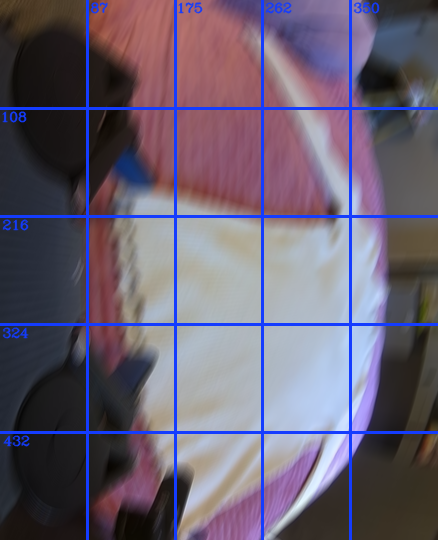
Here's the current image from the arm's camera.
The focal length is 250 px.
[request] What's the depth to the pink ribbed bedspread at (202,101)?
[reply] I'd estimate 0.233 metres.
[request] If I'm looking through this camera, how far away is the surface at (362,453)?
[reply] It's 1.089 metres away.
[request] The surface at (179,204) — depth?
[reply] I'd say 0.218 metres.
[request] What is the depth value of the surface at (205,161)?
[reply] Close to 0.238 metres.
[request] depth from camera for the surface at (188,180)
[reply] Close to 0.226 metres.
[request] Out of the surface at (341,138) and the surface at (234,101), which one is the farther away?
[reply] Farther: the surface at (341,138)
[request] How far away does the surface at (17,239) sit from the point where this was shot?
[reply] Roughly 0.040 metres.
